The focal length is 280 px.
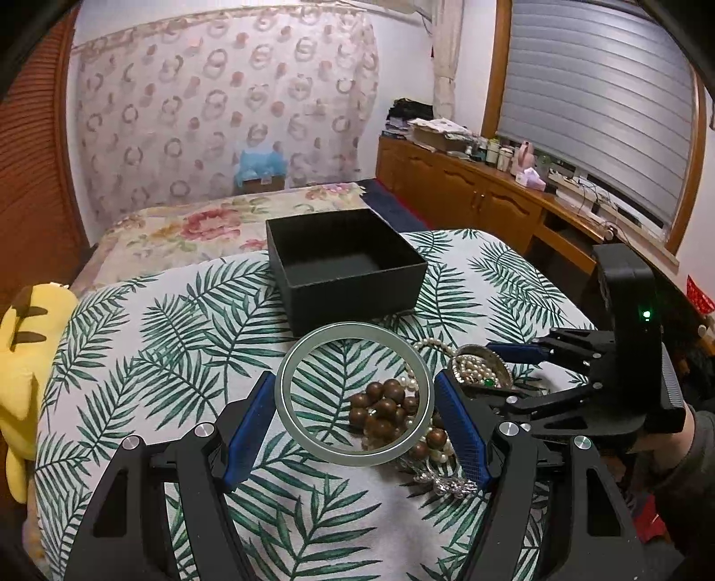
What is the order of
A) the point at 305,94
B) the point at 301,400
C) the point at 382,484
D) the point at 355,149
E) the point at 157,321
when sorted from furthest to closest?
1. the point at 355,149
2. the point at 305,94
3. the point at 157,321
4. the point at 301,400
5. the point at 382,484

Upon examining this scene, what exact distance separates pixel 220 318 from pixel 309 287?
0.106 m

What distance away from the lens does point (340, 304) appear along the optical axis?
229mm

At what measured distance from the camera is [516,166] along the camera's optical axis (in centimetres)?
125.4

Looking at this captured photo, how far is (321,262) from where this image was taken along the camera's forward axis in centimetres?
32.4

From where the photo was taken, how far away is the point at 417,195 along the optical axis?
71.23 inches

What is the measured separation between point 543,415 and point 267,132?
7.023 feet

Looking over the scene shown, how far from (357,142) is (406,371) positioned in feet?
7.121

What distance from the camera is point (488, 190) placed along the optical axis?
4.188ft

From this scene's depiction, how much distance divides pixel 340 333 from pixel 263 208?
3.813ft

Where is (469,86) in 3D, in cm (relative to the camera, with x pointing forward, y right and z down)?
(145.7, 84.7, -164.2)

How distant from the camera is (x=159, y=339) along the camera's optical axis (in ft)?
0.694

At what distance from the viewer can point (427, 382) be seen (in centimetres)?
11.5

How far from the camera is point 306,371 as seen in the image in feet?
0.694

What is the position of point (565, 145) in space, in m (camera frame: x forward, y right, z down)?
(1.085, 1.254, -0.953)

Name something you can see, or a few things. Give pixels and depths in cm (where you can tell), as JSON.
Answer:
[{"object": "silver bangle", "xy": [481, 368]}, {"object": "pale green bangle", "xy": [355, 394]}, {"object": "leaf-print cloth", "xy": [147, 358], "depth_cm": 19.4}]

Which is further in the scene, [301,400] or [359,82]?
[359,82]

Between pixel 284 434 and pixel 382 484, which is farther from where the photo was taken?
pixel 284 434
